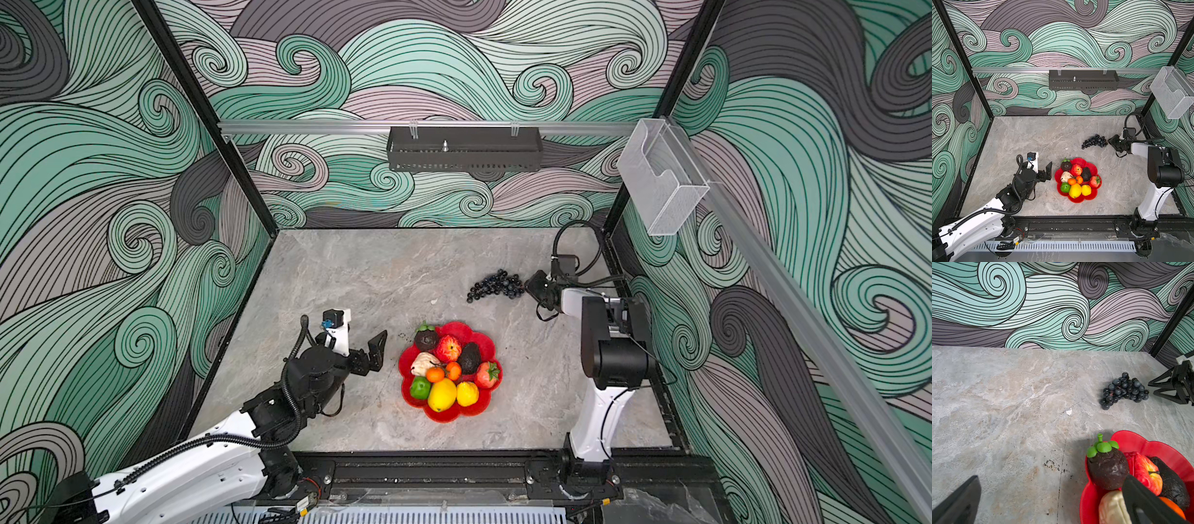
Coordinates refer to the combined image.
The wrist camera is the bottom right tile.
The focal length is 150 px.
(1) Distance from the jaw tips to the red scalloped fruit bowl at (1140, 441) along the approach axis?
Solution: 16.6 centimeters
(2) Quick check: fingertips to the dark mangosteen at (1108, 468), along the approach axis, how far?
Solution: 8.2 centimeters
(3) How big is the sideways gap from the hand to the red scalloped fruit bowl at (1140, 441), and which way?
Solution: right by 18.4 centimeters
